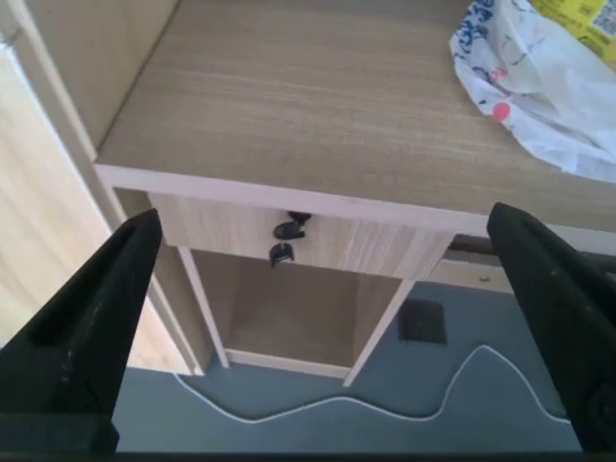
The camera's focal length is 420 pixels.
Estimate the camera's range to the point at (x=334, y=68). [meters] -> 0.404 meters, roughly.
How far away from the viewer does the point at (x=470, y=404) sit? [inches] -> It's 35.5 inches away.
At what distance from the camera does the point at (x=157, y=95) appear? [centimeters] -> I'd estimate 36.4 centimeters.
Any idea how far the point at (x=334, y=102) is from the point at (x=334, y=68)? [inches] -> Roughly 1.9 inches.
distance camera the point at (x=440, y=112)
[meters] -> Close to 0.380 meters.
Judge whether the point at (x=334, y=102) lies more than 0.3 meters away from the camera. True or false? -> true
